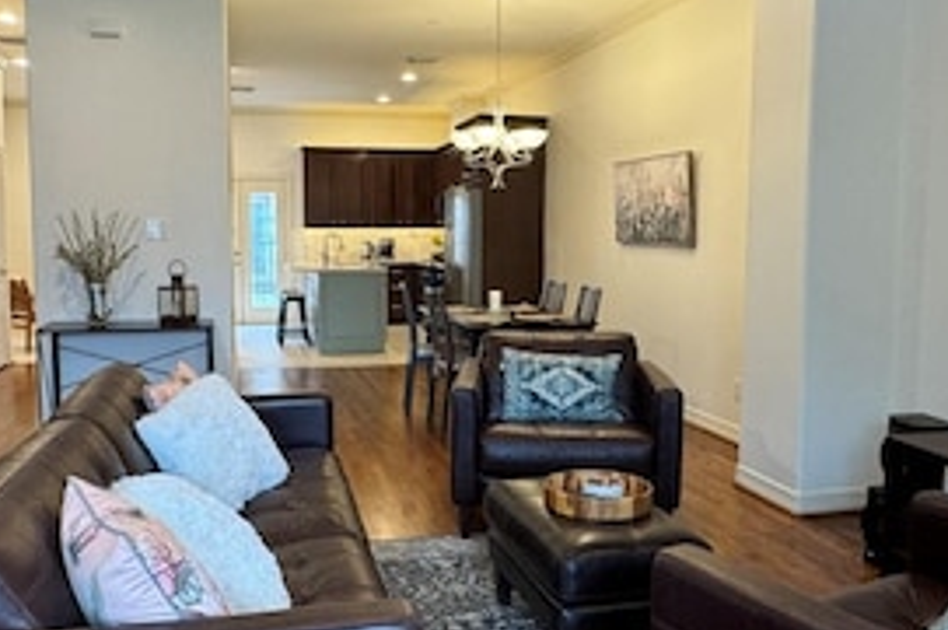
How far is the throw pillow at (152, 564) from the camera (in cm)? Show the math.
Endpoints: (72, 593), (220, 594)
Actual span ≈ 26.4 cm
Span in the image = √((220 − 72)² + (594 − 593)²) = 148 px
Focal length ≈ 930 px
Distance from the camera = focal length × actual span / span in the image = 930 × 26.4 / 148 = 165.9 cm
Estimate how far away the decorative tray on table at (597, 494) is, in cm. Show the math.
Endpoints: (543, 496), (652, 496)
Actual span ≈ 33.2 cm
Span in the image = 652 − 543 = 109 px
Distance from the camera = focal length × actual span / span in the image = 930 × 33.2 / 109 = 283.3 cm
